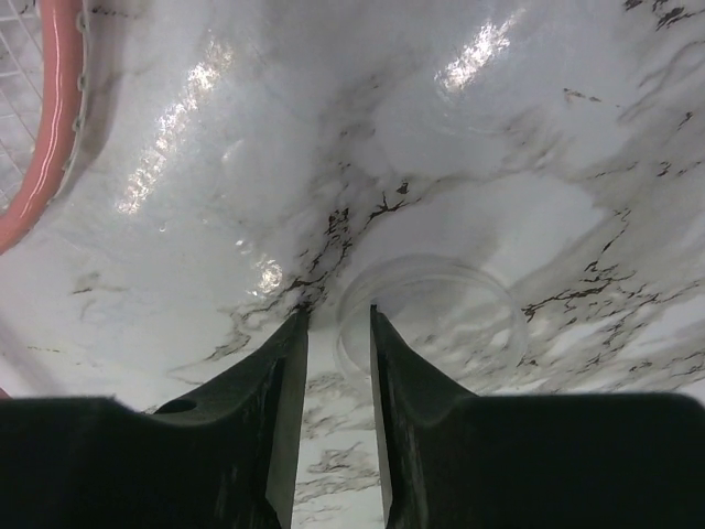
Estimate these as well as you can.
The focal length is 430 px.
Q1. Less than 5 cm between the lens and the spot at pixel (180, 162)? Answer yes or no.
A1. no

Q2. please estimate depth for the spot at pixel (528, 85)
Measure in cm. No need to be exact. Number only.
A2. 11

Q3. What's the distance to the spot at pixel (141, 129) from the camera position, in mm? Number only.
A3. 111

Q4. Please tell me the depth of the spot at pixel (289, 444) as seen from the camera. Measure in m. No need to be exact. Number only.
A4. 0.11

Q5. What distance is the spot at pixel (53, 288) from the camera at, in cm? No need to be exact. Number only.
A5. 14

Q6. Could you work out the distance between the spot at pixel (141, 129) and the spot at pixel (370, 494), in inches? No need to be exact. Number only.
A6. 8

